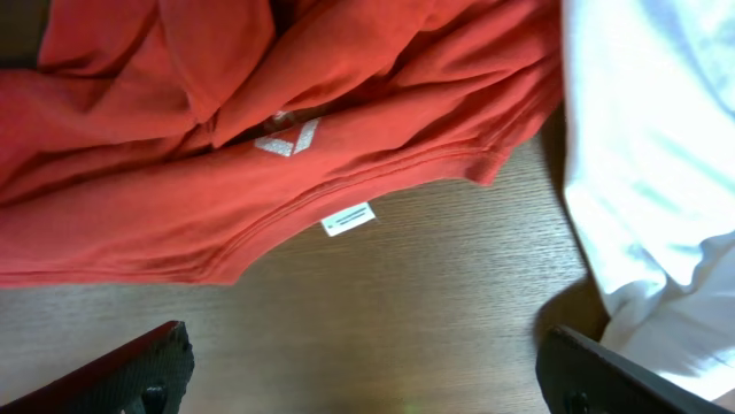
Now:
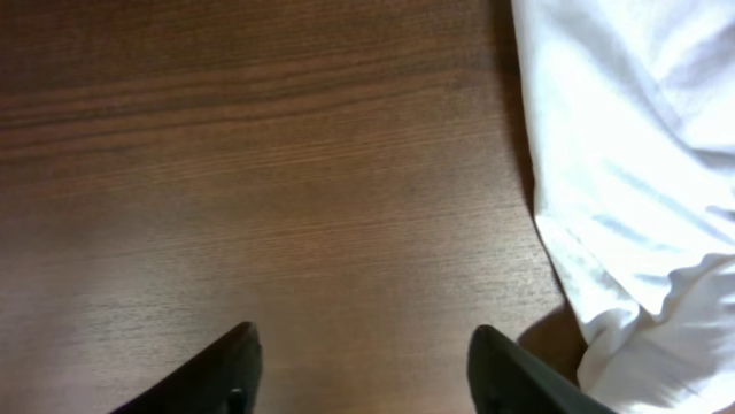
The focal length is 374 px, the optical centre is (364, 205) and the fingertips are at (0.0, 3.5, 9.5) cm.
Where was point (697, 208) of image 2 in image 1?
[732, 174]
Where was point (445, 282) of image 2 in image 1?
[465, 256]
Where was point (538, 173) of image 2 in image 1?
[572, 141]
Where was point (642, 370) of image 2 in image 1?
[669, 340]
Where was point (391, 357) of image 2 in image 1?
[412, 331]
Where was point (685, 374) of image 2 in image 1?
[713, 343]
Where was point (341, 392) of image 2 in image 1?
[362, 366]
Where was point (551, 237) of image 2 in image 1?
[579, 209]
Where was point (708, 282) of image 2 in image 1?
out of view
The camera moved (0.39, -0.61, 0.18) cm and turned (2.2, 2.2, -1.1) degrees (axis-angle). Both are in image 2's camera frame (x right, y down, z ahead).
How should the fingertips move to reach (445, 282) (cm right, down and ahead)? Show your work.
Same point in image 1: (465, 256)
Lens distortion: small
Without the rotation = (465, 256) rotated by (-2.2, -2.2, 1.1) degrees = (449, 272)
Shift in y = 272 - 282 = -10 px
Pixels from centre = 272 - 205 = 67 px
Depth = (focal length × move down - pixels from centre × move ahead) / shift = (374 × (-0.61) - 67 × 0.18) / (-10) = (-228.14 - 12.06) / (-10) = -240.2 / (-10) = 24.0 cm
Right of the camera = (x - centre x) × depth / focal length = (445 - 364) × 24.0 / 374 = 5.2 cm
Down from the camera = (y - centre y) × depth / focal length = (282 - 205) × 24.0 / 374 = 4.9 cm
Offset = (right, down, depth) - fingertips = (5.2, 4.9, 24.0) - (0.0, 3.5, 9.5) = (5.2, 1.4, 14.5) cm
Between the fingers? no
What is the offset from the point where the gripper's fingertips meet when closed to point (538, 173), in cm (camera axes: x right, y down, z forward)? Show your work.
Same point in image 1: (572, 141)
Lens distortion: small, but there's too little parallax to triangulate reliably
Depth by eye ≈ 20.4 cm
Right of the camera = (x - centre x) × depth / focal length = (538 - 364) × 20.4 / 374 = 9.5 cm
Down from the camera = (y - centre y) × depth / focal length = (173 - 205) × 20.4 / 374 = -1.7 cm
Offset = (right, down, depth) - fingertips = (9.5, -1.7, 20.4) - (0.0, 3.5, 9.5) = (9.5, -5.2, 10.9) cm
Between the fingers? no
